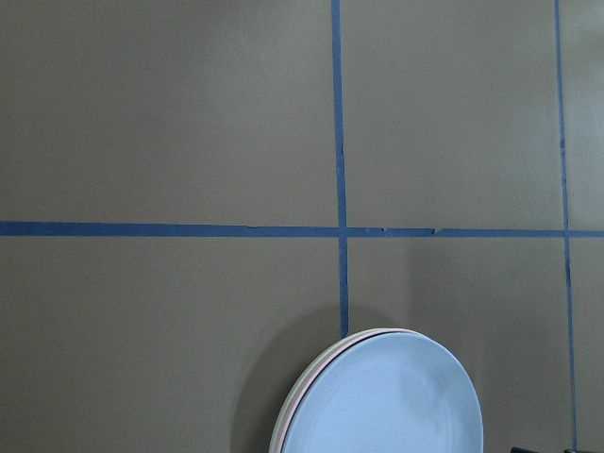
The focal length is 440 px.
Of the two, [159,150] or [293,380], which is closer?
[159,150]

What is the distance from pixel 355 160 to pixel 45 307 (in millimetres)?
302

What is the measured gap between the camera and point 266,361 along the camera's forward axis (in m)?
0.39

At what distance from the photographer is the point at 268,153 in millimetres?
403

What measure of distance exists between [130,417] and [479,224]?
0.43 meters

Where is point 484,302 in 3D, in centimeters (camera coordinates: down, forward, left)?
(9.0, 53.9, -22.4)

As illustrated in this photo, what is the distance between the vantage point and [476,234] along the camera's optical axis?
0.54m

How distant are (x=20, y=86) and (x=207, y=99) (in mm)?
136

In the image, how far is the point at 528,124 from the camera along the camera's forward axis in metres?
0.60

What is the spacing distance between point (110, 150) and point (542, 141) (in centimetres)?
56.2

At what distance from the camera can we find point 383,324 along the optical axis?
0.46 meters

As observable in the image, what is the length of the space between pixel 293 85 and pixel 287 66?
1.8 centimetres

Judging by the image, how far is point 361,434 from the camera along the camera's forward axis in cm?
41.6

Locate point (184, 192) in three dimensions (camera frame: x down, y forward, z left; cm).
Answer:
(-3.0, 36.3, 9.7)

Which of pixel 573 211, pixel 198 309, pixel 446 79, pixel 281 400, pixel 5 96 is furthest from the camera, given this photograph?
pixel 573 211

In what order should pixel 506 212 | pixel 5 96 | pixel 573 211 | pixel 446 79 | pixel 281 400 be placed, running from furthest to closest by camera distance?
pixel 573 211 > pixel 506 212 > pixel 446 79 > pixel 281 400 > pixel 5 96

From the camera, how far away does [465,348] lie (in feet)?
1.70

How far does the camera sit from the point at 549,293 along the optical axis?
0.61m

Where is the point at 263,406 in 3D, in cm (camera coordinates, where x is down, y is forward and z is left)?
(15.7, 38.8, 3.4)

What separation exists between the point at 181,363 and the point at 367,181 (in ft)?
0.82

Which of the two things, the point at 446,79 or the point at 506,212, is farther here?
the point at 506,212

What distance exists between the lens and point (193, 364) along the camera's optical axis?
1.179ft

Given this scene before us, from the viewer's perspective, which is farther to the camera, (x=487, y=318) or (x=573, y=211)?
(x=573, y=211)
